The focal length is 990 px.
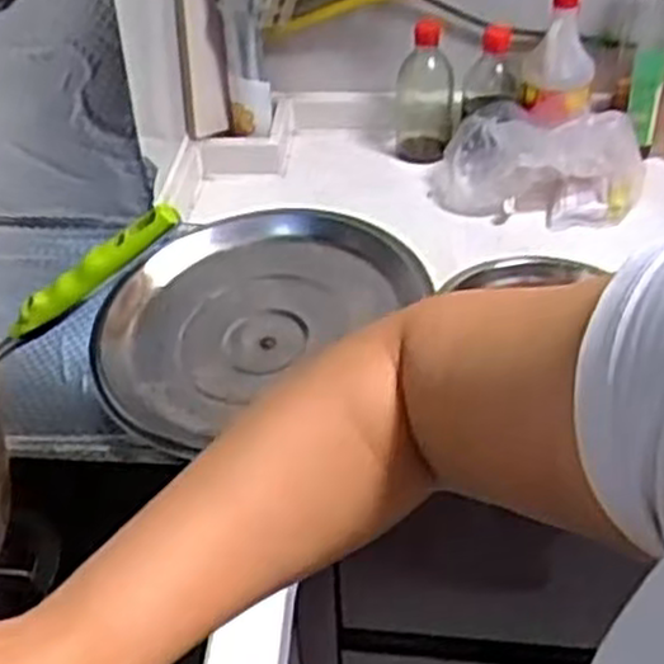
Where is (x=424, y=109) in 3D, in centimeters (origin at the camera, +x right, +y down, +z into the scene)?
(13.8, -33.1, 147.2)

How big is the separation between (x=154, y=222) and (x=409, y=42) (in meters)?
0.83

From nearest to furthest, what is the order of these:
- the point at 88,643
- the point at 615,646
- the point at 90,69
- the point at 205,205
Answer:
1. the point at 615,646
2. the point at 88,643
3. the point at 90,69
4. the point at 205,205

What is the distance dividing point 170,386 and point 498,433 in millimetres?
701

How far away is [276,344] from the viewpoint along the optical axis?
1133mm

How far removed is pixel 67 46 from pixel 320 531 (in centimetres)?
96.6

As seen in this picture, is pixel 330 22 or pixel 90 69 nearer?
pixel 90 69

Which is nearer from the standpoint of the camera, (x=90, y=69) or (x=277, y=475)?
(x=277, y=475)

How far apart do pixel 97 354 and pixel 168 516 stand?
753mm

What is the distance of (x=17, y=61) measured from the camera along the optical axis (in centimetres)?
128.3

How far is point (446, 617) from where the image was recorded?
1.32 m

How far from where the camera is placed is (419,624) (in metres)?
1.33

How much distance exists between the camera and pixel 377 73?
4.812 feet

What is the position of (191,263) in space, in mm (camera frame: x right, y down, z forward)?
(-177, -86, 1227)

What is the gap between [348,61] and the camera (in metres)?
1.48

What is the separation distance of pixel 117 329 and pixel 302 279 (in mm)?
228

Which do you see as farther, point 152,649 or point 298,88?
point 298,88

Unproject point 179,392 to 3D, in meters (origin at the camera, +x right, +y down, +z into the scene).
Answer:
(-0.166, 0.066, 1.070)

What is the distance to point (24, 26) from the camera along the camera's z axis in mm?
1218

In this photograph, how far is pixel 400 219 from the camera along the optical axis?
1.42 metres

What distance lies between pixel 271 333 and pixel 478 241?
1.170 ft

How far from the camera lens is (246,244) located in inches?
48.65

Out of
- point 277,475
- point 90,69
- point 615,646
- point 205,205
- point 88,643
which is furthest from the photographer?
point 205,205
